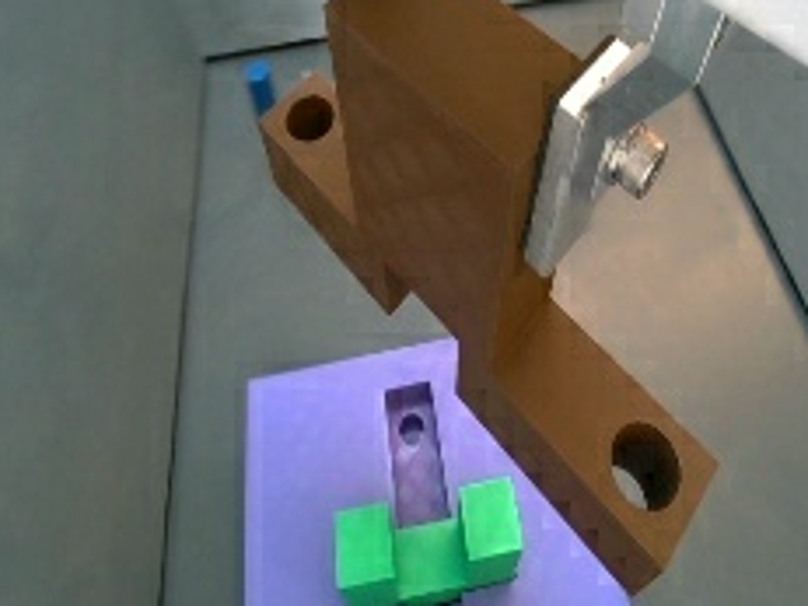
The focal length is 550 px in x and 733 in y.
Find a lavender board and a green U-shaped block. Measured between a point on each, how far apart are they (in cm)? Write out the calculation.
Lavender board: pixel (316, 436), depth ~ 38.1 cm
Green U-shaped block: pixel (383, 565), depth ~ 29.0 cm
Gap in the image plane ~ 6.0 cm
Depth gap = 38.1 - 29.0 = 9.1 cm
Total distance = sqrt(gap in the image plane**2 + depth gap**2) = sqrt(6.0**2 + 9.1**2) = 10.9 cm
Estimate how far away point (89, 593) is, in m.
0.350
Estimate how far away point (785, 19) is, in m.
0.061
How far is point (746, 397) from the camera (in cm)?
43.8
